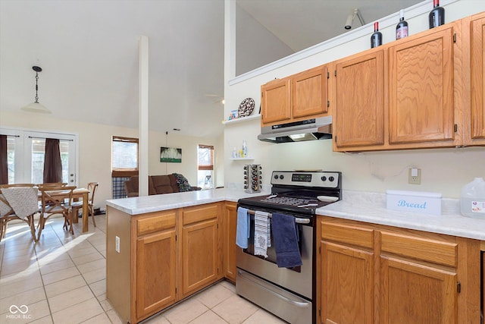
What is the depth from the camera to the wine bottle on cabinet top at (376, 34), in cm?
177.8
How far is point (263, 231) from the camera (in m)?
1.76
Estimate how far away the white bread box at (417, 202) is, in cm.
148.4
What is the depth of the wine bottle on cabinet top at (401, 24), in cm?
162.3
